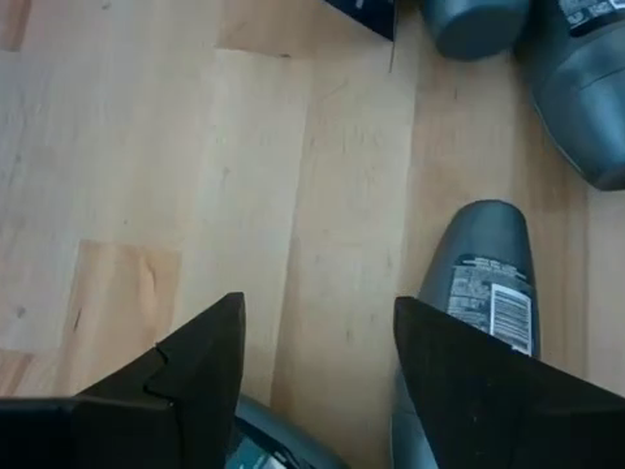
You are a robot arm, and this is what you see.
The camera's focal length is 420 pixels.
Locate a grey oval bottle and estimate the distance from the camera (millimetres). Answer: (485,282), 150 millimeters
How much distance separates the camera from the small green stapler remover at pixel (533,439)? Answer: I can't see the small green stapler remover here.
What depth does the camera see point (258,301) at? Answer: approximately 170 millimeters
How far does the camera sit from point (82,236)? Answer: approximately 168 millimeters
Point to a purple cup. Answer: No purple cup in view, so I can't say.
